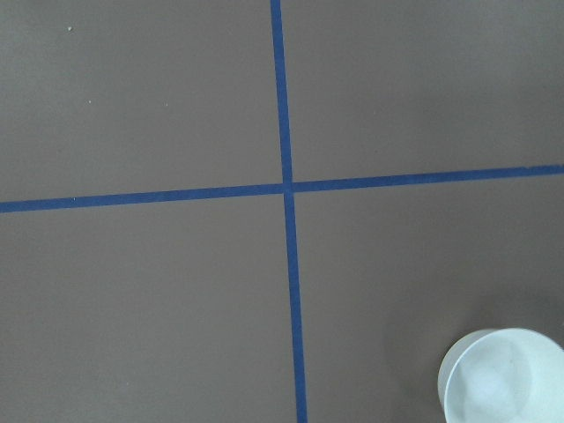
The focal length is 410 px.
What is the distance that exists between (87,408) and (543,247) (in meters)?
0.469

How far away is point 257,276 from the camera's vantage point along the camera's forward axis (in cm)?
39.6

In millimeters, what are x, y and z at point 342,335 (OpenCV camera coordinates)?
(58, 118, 396)

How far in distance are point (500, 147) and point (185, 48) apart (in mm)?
323

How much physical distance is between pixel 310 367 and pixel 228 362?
7.9 cm

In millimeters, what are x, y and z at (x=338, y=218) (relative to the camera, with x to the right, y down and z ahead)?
(55, 5, 399)

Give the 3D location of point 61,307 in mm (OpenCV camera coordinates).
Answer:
(-213, 92, 394)

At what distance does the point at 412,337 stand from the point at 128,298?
0.278 m

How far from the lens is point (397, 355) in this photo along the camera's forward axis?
396 millimetres

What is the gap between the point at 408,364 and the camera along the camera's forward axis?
39.6 cm

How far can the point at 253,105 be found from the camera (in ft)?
1.311

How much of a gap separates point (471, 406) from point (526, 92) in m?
0.309

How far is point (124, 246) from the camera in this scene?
39.6 cm

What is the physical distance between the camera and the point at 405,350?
1.299 feet

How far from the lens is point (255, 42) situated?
40.0cm

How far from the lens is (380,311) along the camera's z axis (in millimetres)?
397

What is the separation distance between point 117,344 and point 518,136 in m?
0.440

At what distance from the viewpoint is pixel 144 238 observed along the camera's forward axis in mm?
396
